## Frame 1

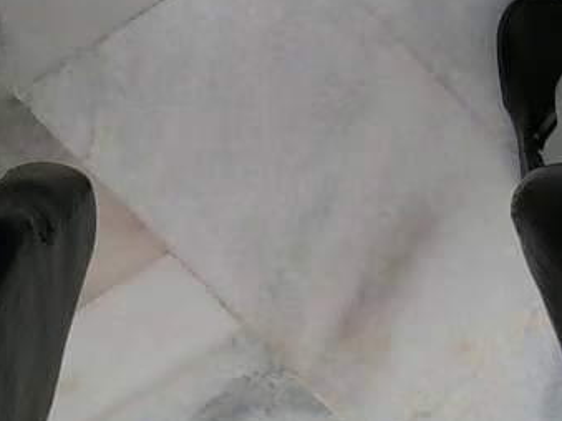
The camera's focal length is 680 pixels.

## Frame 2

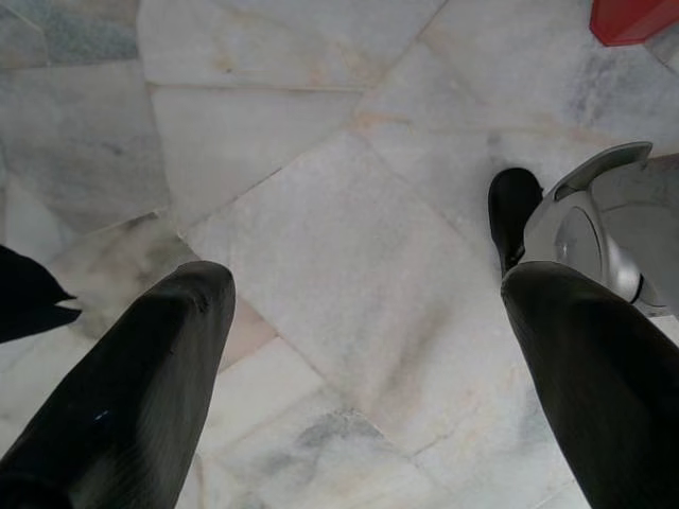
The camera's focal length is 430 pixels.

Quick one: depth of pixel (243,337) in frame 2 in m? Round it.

0.70 metres.

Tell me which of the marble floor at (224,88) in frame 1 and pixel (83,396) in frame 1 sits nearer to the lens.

The marble floor at (224,88) in frame 1.

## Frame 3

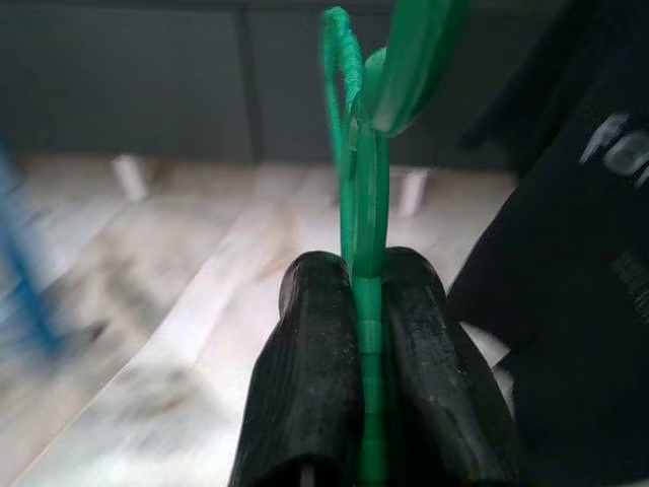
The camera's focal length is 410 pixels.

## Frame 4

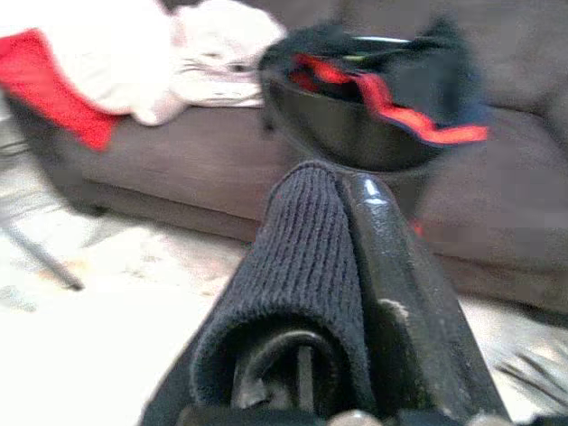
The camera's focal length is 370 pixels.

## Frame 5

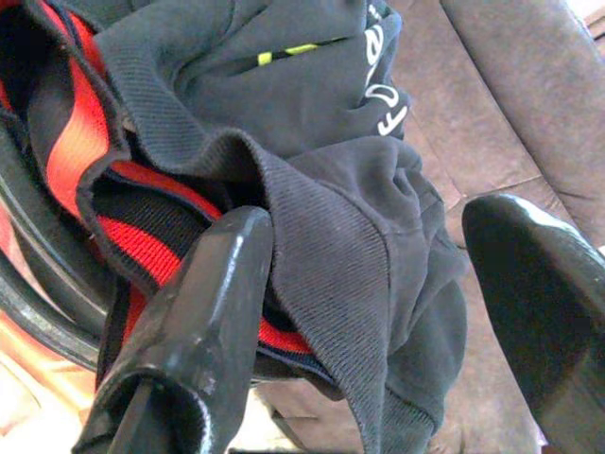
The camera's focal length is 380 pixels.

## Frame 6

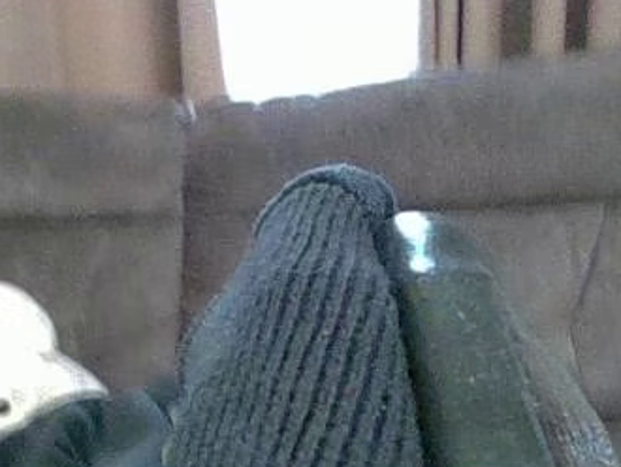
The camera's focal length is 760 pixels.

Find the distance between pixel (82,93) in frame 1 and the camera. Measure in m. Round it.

0.66 metres.

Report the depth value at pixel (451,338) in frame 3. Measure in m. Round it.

0.06 metres.

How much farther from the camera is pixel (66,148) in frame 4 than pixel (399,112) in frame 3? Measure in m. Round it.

1.00 metres.

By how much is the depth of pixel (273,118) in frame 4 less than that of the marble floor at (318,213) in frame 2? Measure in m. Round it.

0.13 metres.

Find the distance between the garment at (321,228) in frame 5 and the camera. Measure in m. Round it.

0.11 metres.

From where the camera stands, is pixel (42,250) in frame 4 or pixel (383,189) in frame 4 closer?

Pixel (383,189) in frame 4.

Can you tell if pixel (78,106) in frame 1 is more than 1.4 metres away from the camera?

No.

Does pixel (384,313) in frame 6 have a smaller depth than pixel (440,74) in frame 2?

Yes.

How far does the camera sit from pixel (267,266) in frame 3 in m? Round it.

1.01 metres.

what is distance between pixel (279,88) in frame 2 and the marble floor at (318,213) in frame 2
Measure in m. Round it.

0.19 metres.

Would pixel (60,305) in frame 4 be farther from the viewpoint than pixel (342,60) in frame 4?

Yes.

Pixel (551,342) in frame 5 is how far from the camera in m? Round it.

0.07 metres.

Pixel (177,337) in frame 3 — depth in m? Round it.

0.90 metres.

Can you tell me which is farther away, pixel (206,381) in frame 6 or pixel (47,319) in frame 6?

Pixel (47,319) in frame 6.

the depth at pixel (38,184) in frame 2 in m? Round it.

0.73 metres.

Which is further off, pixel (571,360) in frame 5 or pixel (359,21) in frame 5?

Pixel (359,21) in frame 5.

